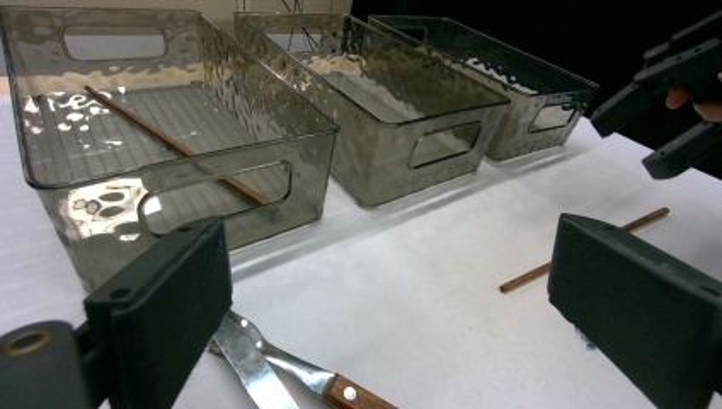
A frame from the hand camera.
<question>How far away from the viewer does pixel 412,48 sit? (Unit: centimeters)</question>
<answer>Roughly 41.3 cm.</answer>
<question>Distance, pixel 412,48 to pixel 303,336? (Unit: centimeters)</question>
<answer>About 33.7 cm.</answer>
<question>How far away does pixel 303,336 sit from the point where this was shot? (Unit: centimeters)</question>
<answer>I'd say 20.2 cm.</answer>
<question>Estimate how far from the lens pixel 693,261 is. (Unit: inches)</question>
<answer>12.7 in from the camera.</answer>
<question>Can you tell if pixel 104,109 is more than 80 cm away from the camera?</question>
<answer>No</answer>
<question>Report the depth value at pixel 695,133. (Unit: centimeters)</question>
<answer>Approximately 23.0 cm.</answer>
